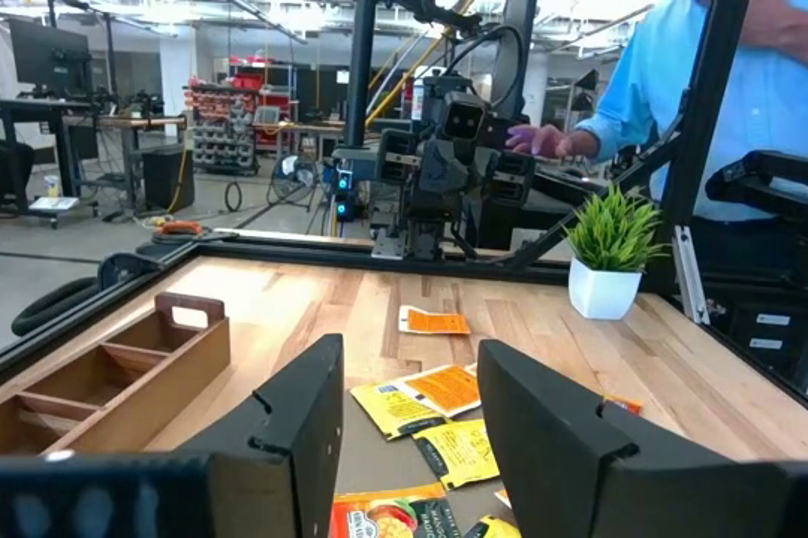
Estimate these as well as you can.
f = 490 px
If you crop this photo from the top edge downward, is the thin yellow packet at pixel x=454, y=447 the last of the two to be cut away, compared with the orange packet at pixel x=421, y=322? yes
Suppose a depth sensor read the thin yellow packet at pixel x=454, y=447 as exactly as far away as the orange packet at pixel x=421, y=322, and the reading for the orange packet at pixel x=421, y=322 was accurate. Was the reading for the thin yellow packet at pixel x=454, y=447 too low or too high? too high
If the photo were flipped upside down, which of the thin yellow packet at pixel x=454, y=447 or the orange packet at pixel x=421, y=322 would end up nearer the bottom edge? the orange packet
